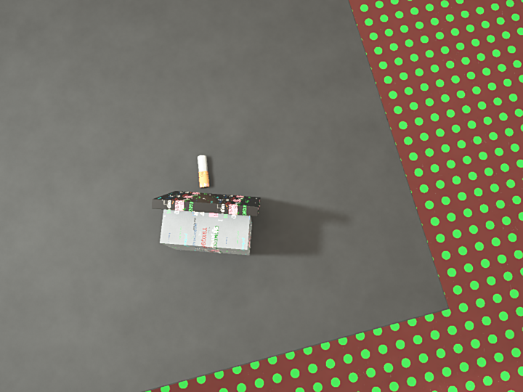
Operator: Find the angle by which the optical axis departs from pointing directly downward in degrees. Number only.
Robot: 11
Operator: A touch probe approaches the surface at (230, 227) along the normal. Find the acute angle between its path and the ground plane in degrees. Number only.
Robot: 90
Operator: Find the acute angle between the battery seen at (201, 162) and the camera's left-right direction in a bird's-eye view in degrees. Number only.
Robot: 84
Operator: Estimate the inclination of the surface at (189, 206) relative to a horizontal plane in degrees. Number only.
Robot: 15
